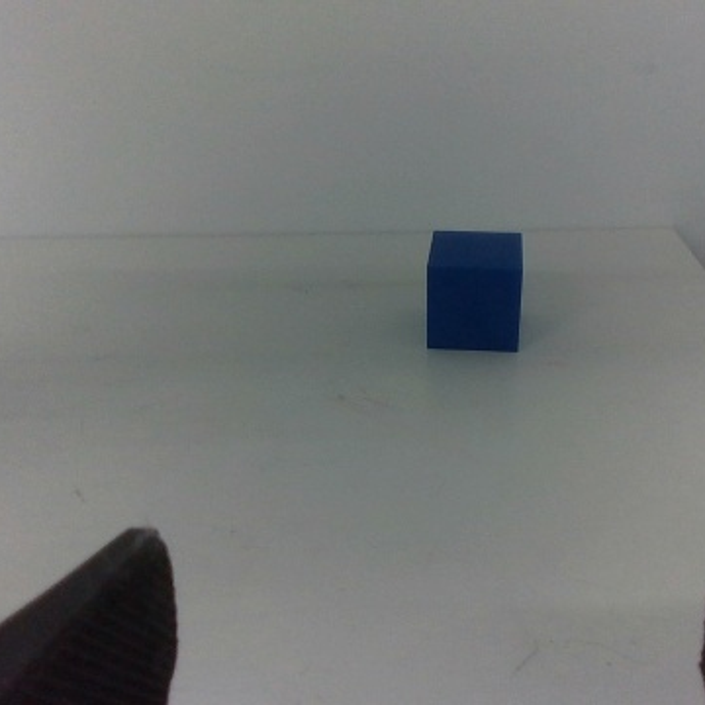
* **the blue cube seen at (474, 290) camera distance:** 46.8 cm
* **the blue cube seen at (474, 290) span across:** 5.0 cm
